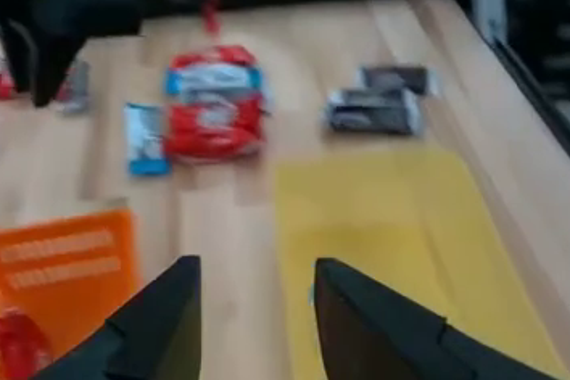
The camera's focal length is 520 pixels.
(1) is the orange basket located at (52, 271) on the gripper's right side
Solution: No.
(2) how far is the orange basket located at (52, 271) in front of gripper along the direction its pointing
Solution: I'd say 23 cm.
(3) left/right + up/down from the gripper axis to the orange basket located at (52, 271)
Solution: Move 12 cm left and 12 cm down.
